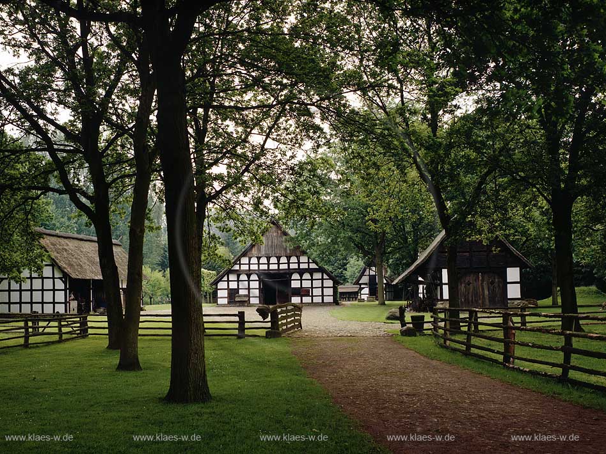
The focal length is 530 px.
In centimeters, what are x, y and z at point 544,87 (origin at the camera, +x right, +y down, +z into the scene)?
(352, -204, 778)

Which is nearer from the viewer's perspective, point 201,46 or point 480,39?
point 480,39

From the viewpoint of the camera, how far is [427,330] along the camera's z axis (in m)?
24.0

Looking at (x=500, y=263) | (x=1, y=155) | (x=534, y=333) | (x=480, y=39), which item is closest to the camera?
(x=480, y=39)

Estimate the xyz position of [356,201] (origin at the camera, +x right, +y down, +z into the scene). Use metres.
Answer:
(5.07, -2.38, 50.10)

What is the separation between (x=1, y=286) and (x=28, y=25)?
25.8 meters

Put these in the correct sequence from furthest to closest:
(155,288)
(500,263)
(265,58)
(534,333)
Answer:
(155,288), (500,263), (534,333), (265,58)

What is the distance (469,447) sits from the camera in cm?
671

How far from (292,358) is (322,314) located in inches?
875

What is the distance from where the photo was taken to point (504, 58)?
7.63 metres

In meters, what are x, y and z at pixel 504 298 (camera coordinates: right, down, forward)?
(13.38, 4.74, 35.39)

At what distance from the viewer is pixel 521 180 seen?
17766mm

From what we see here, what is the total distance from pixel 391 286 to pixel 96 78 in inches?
2136

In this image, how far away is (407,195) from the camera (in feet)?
79.1

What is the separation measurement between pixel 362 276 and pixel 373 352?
6000 centimetres

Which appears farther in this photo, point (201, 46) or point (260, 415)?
point (201, 46)

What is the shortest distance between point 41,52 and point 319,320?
21.5 m

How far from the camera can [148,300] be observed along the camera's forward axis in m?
76.7

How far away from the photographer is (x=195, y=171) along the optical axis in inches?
634

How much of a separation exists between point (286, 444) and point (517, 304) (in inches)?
1192

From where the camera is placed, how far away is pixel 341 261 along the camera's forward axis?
7858cm

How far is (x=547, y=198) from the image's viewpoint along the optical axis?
773 inches

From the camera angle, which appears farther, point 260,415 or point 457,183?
point 457,183
